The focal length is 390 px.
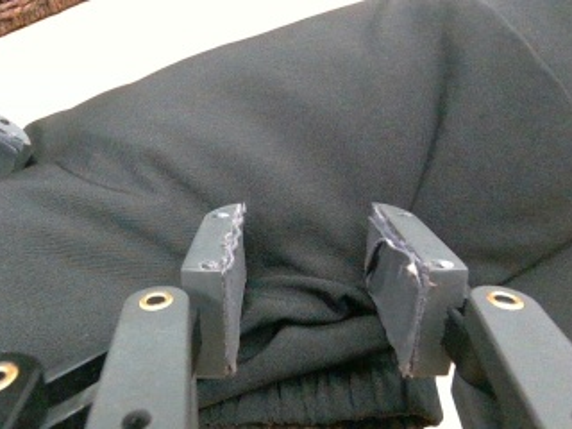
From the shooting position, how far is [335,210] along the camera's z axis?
10.2cm

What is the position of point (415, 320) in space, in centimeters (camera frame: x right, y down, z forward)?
(2.4, 2.0, 7.4)

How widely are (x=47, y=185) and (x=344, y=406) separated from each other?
0.097 metres

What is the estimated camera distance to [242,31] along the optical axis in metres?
0.236

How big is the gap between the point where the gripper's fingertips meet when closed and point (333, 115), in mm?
41

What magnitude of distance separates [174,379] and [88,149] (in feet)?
0.297

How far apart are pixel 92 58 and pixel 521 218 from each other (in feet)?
0.801

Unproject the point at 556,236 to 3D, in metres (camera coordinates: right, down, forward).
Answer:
(0.073, 0.006, 0.106)

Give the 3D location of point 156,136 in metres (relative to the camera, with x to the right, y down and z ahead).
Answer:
(-0.040, -0.024, 0.118)

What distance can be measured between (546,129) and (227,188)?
0.283 feet

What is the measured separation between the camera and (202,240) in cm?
8.2

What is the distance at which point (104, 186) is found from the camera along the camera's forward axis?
107mm

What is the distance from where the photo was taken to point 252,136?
10.9 cm

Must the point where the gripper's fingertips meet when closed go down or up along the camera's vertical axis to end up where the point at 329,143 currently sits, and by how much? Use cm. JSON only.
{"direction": "up", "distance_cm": 3.0}

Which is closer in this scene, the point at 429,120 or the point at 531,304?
the point at 531,304

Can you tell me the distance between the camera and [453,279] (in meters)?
0.071

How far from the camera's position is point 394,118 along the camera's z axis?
0.122 metres

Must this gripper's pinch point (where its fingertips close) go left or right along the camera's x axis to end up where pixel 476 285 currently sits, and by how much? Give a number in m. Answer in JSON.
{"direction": "right", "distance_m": 0.045}

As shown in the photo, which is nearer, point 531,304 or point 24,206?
point 531,304

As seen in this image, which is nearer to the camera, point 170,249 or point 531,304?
point 531,304

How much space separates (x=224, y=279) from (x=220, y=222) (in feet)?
0.069

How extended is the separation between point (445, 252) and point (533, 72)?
0.068 meters

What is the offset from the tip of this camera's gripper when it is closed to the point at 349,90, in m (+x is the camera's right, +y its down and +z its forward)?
(0.015, -0.048, 0.011)

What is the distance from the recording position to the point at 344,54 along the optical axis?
13.0cm

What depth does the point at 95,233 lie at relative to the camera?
0.099 metres
